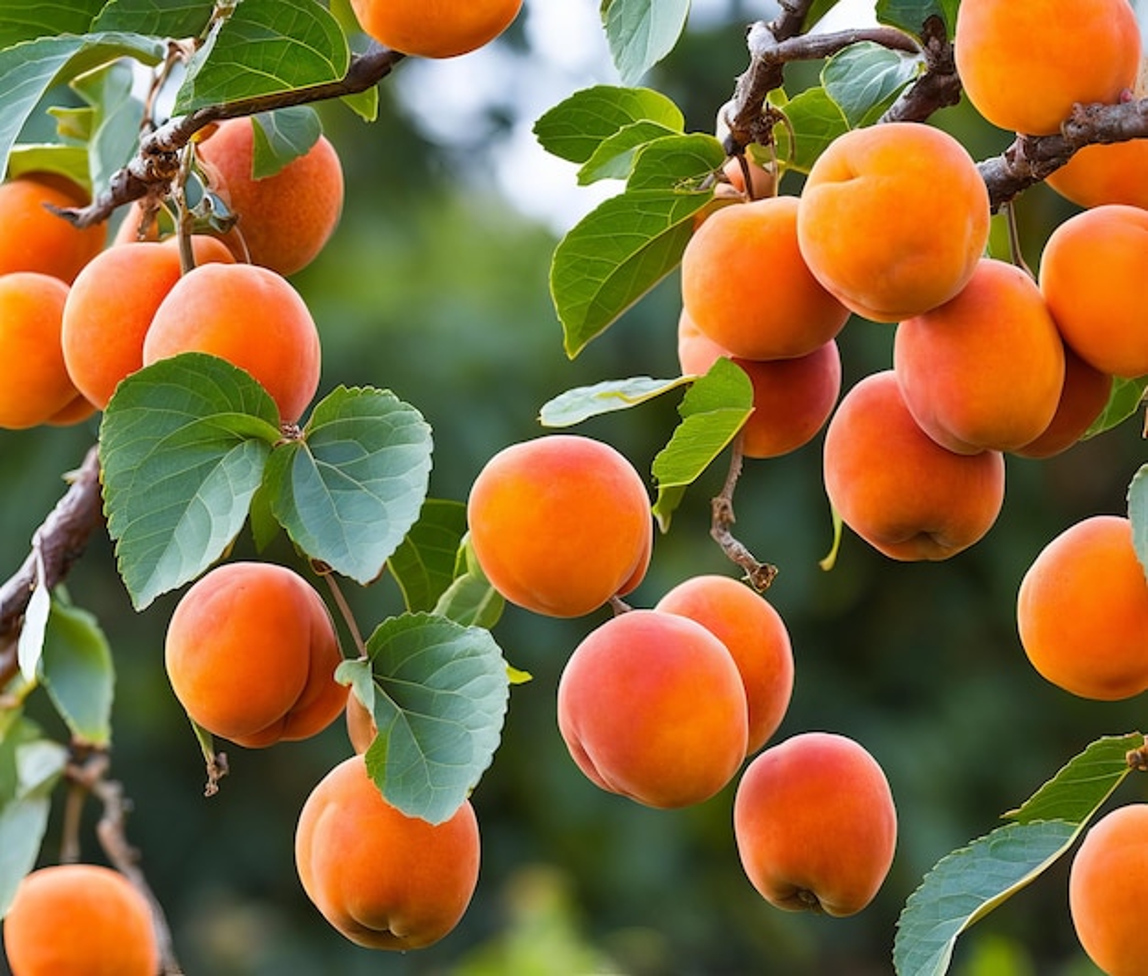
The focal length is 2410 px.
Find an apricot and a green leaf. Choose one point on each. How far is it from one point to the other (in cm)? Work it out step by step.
Apricot: pixel (894, 219), depth ≈ 58.5 cm
Green leaf: pixel (182, 466), depth ≈ 59.7 cm
Offset across the image ≈ 18.5 cm
Depth offset = 59.7 - 58.5 = 1.2 cm
Total distance = √(offset across the image² + depth offset²) = √(18.5² + 1.2²) = 18.5 cm
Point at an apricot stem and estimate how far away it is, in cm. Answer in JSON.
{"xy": [725, 527], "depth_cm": 65.6}
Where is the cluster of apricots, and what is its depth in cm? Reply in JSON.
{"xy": [677, 677], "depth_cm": 60.1}
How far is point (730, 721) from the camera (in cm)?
60.6
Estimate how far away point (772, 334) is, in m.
0.627
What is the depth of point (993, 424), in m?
0.601
